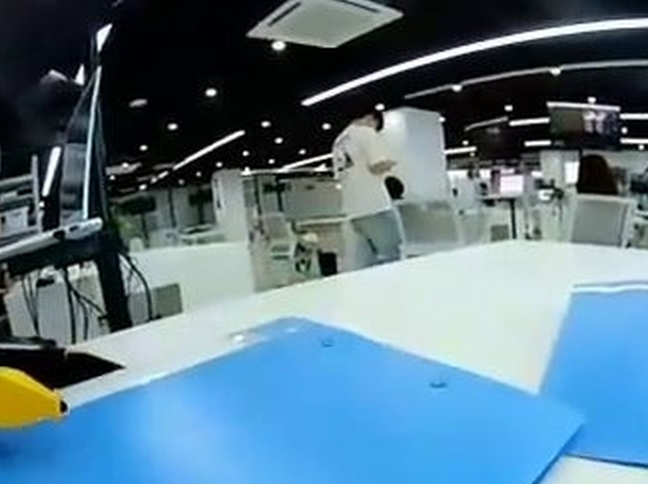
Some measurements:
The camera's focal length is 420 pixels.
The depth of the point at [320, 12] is 310.8 centimeters.
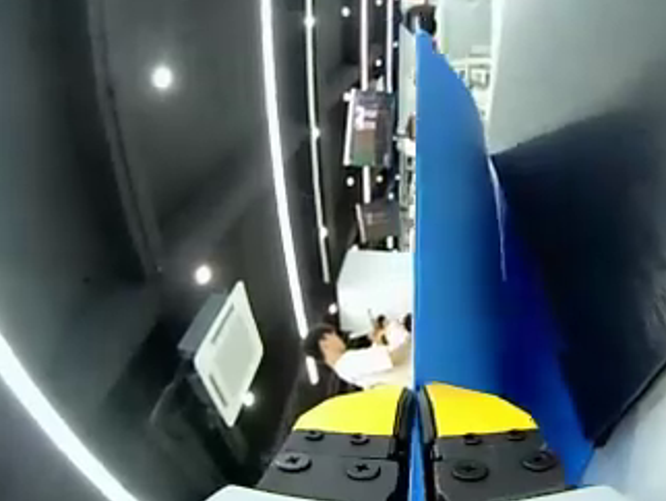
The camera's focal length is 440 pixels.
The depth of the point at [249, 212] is 414.4 centimeters.
